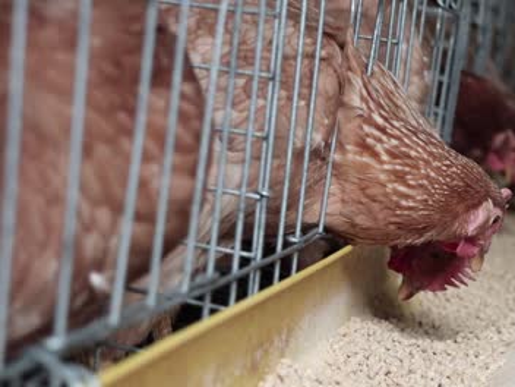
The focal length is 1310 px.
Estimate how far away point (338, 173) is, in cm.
73.5
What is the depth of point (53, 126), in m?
0.53
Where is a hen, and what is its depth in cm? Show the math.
Pixel: (408, 186)
Endpoints: (344, 52), (461, 274)
Size in the image = √((461 − 344)² + (274 − 52)²) = 251 px
Real size ≈ 14.4 cm
Depth = focal length × real size ÷ size in the image = 1310 × 14.4 ÷ 251 = 75.2 cm
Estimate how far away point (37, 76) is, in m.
0.54
